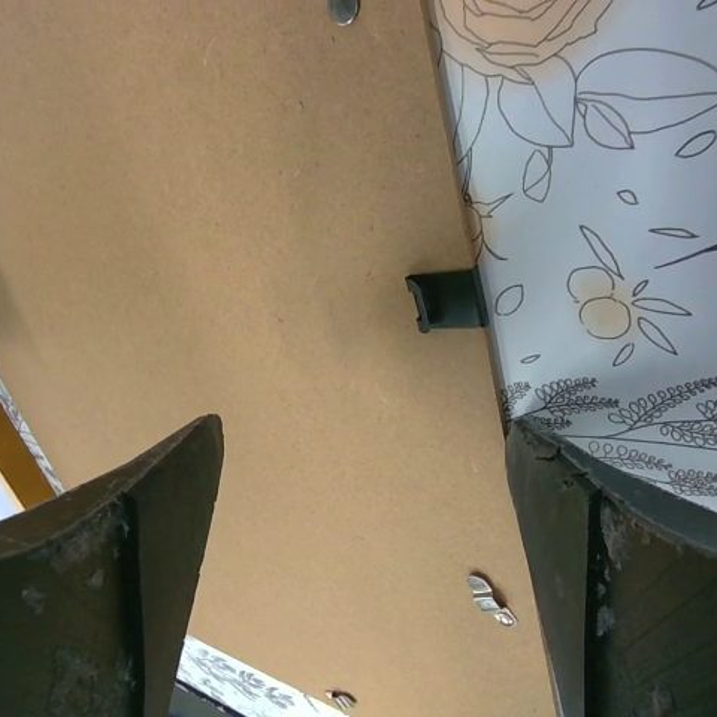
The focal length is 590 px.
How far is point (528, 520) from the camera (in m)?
0.130
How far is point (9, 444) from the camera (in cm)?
36.4
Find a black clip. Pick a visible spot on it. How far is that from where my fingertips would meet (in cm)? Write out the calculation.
Where the fingertips would meet: pixel (362, 430), depth ≈ 14.9 cm
Black clip: pixel (448, 298), depth ≈ 14.3 cm
Ahead = object depth - fingertip depth = 14.3 - 14.9 = -0.6 cm
Right of the fingertips ≈ 2.1 cm
Down from the fingertips ≈ -3.3 cm
Distance = √(ahead² + right² + down²) = √((-0.6)² + 2.1² + (-3.3)²) = 4.0 cm
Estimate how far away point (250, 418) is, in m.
0.214
